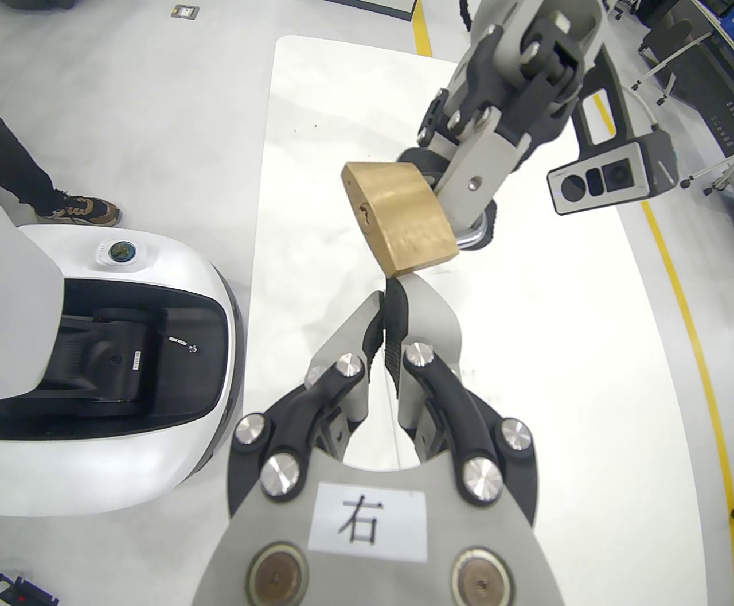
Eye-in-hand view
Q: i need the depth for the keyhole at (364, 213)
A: 11.1 centimetres
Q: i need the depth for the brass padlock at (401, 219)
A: 10.7 centimetres
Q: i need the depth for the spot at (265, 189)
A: 34.2 centimetres
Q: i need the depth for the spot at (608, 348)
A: 36.0 centimetres
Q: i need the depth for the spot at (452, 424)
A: 6.9 centimetres
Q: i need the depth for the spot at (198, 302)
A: 68.4 centimetres
